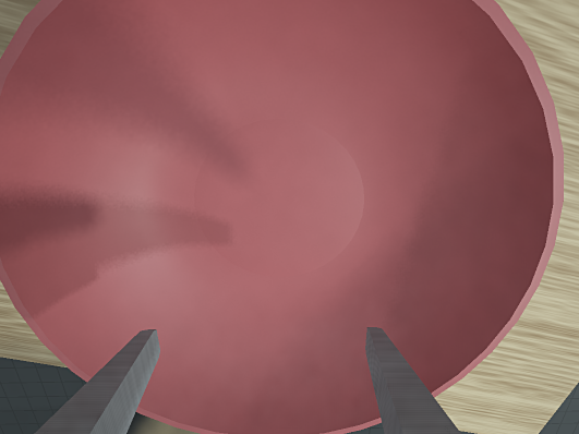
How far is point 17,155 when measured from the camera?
0.104m

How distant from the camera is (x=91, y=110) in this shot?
0.113m

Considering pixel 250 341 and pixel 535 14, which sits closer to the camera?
pixel 535 14

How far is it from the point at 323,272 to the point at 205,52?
10.3 cm

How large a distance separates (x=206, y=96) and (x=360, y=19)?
2.34 inches

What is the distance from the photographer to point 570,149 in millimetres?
145

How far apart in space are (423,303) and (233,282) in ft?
0.279

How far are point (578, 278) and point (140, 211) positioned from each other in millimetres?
210

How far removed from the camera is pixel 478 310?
5.21 inches

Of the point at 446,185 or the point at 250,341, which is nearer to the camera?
the point at 446,185

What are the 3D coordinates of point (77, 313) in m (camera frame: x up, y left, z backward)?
(-0.036, 0.079, -0.132)

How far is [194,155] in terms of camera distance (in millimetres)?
140

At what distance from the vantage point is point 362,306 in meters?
0.161

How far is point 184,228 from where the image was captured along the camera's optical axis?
0.500ft

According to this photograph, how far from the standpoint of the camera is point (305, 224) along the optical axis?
153mm

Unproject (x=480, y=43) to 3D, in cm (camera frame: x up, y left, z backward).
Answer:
(4.7, -5.2, -9.2)

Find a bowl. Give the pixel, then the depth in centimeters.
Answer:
(268, 177), 14.4 centimeters

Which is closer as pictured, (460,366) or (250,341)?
(460,366)
